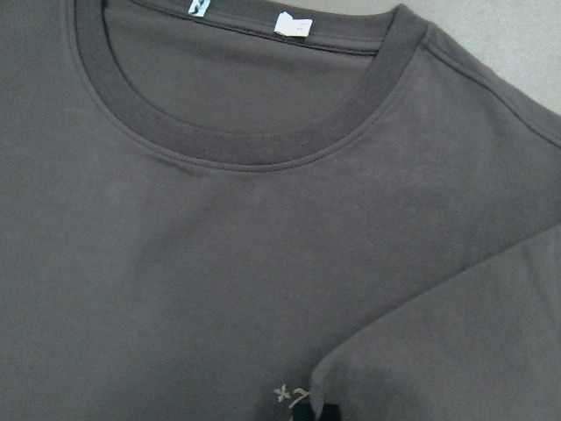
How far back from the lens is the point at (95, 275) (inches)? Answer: 7.8in
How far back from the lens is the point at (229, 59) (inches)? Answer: 8.6in
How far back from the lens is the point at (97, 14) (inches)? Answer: 8.8in
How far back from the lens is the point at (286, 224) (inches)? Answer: 7.9in
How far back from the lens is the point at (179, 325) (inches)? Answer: 7.6in
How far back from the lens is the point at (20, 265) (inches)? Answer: 7.9in
